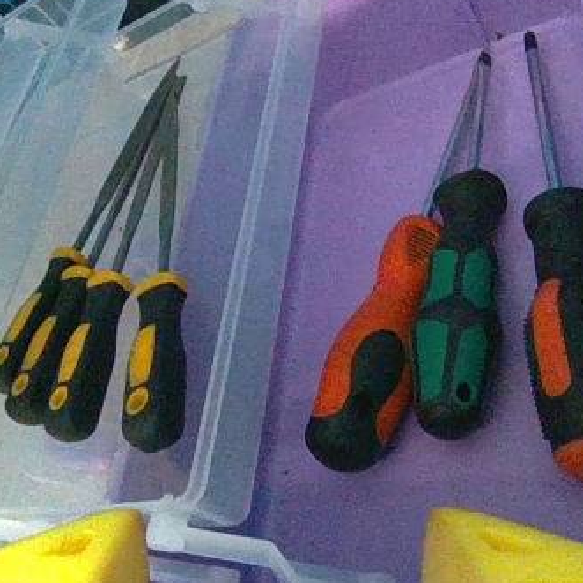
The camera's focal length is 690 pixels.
<question>After a pan to centre the green-handled that goes twice as far as needed, on which side of centre does the green-handled end up, right or left?</question>
<answer>left</answer>
<question>After rotating the image a quarter turn to the right, would the orange-handled sit above or below the green-handled?</question>
<answer>above</answer>
